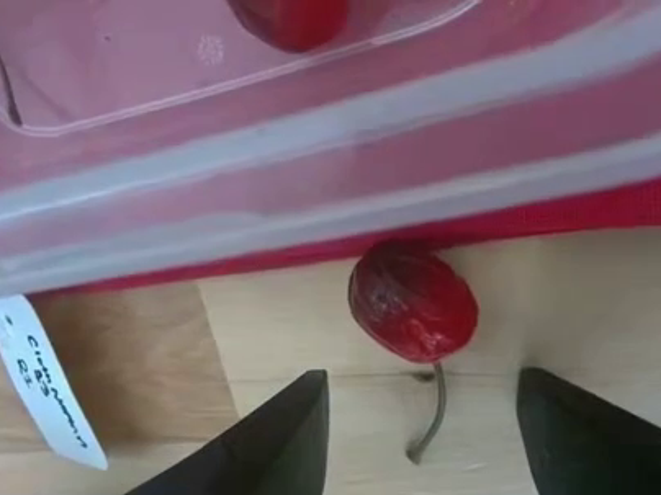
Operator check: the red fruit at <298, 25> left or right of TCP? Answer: left
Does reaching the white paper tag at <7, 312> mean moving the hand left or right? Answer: left
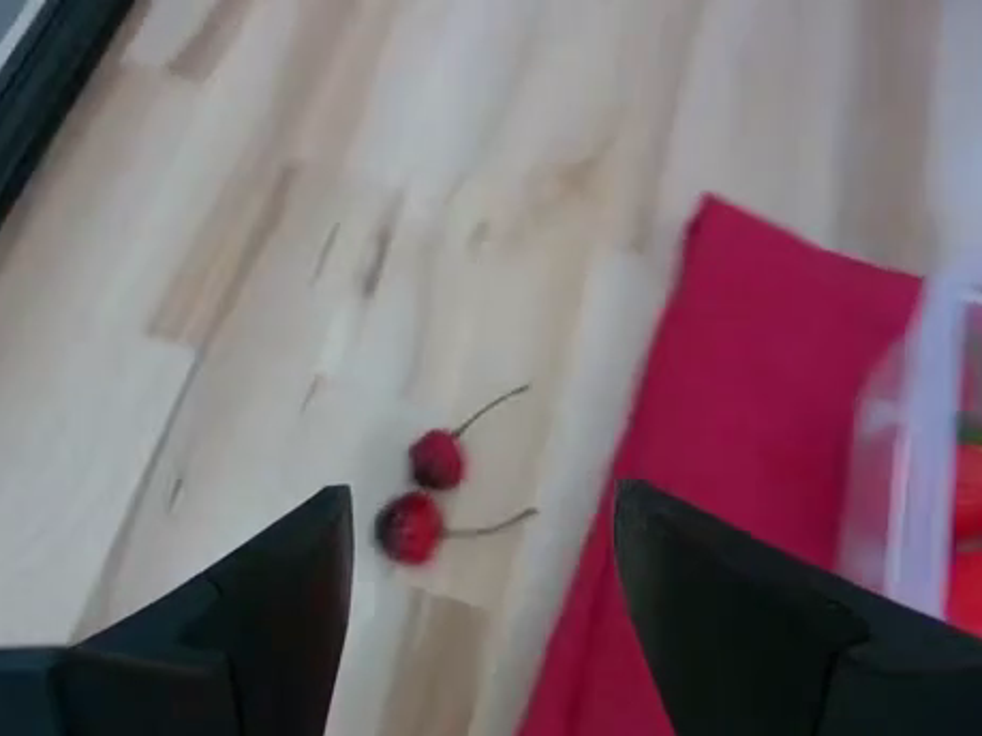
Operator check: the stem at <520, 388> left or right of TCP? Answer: right
